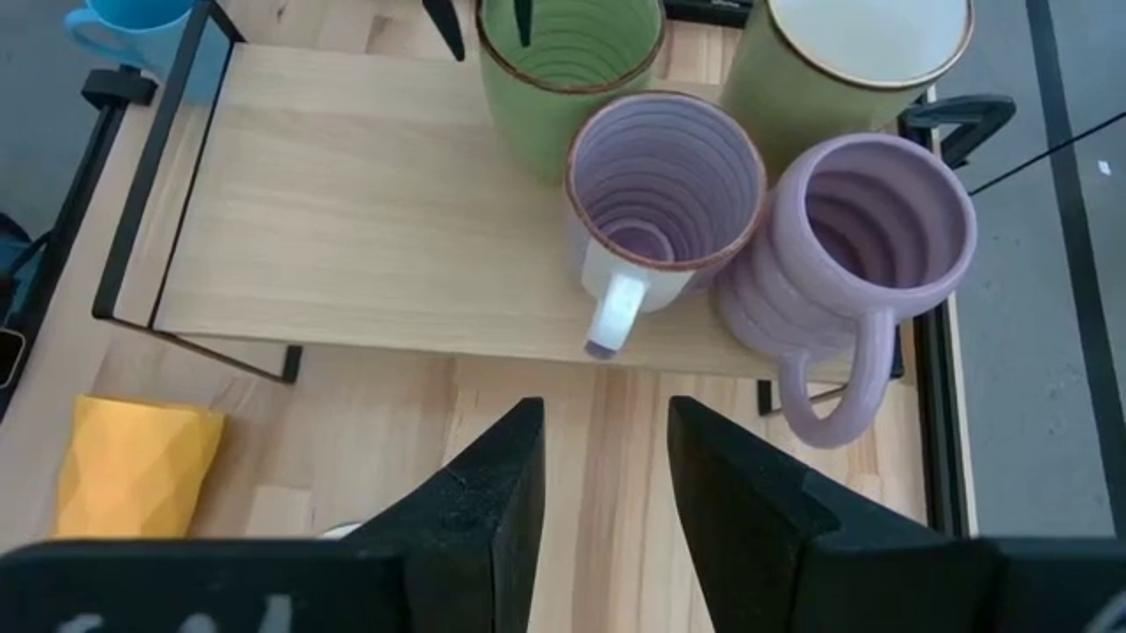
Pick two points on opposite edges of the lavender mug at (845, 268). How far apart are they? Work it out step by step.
True size: about 12.6 cm
Endpoints: (780, 374), (921, 147)
Size in the image = sqrt((921 - 780)^2 + (374 - 147)^2) = 267 px
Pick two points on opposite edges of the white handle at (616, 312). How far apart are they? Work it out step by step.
True size: about 4.1 cm
Endpoints: (598, 358), (631, 275)
Size in the image = sqrt((631 - 598)^2 + (358 - 275)^2) = 89 px
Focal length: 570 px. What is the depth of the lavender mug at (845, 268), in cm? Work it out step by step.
Distance = focal length * true size / size in the image = 570 * 12.6 / 267 = 26.9 cm
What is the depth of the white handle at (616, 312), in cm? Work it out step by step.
Distance = focal length * true size / size in the image = 570 * 4.1 / 89 = 26.3 cm
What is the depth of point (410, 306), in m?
0.32
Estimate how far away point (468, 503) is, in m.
0.07
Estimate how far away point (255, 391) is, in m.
0.45
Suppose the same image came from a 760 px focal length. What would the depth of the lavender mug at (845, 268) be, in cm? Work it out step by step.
Distance = focal length * true size / size in the image = 760 * 12.6 / 267 = 35.9 cm
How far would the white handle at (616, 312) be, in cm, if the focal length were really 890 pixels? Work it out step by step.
Distance = focal length * true size / size in the image = 890 * 4.1 / 89 = 41.0 cm
